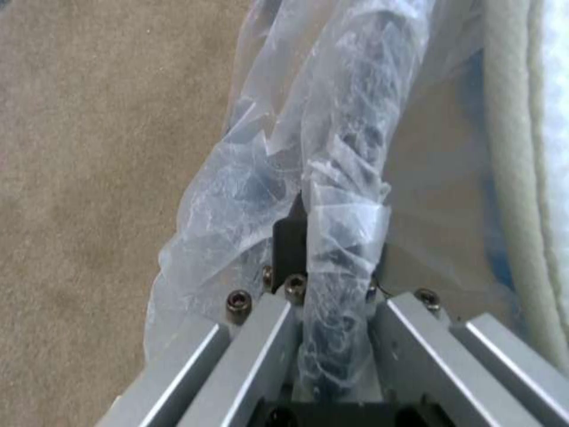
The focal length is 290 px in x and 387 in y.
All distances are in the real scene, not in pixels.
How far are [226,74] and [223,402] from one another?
477mm

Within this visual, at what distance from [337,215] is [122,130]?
0.433 m

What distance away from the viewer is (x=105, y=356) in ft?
1.168

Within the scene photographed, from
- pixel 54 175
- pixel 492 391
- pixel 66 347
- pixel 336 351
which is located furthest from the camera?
pixel 54 175

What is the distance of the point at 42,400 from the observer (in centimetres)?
33.7

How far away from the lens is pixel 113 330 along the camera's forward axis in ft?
1.194

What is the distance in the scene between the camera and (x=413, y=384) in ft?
0.261

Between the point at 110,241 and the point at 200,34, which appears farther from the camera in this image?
the point at 200,34

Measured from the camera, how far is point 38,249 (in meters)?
0.375

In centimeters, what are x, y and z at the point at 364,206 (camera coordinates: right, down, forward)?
(2.8, -0.2, 9.8)

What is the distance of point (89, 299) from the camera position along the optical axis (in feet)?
1.211

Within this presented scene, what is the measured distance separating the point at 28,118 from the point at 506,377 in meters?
0.567

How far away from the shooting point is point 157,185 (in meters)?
0.417

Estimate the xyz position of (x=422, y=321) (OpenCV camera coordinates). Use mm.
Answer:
(39, 23, 81)

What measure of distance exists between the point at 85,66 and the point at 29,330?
0.298m

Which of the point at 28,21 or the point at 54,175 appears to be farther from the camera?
the point at 28,21

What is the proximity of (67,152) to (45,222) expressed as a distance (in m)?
0.080

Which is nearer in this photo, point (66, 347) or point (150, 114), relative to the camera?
point (66, 347)

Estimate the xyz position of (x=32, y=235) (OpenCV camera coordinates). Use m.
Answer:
(-0.333, 0.020, 0.378)

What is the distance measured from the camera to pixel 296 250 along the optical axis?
11.6 cm

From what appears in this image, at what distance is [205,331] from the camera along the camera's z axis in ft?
0.261

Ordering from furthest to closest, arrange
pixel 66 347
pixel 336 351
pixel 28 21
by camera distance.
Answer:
1. pixel 28 21
2. pixel 66 347
3. pixel 336 351

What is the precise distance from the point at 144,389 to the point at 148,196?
386mm
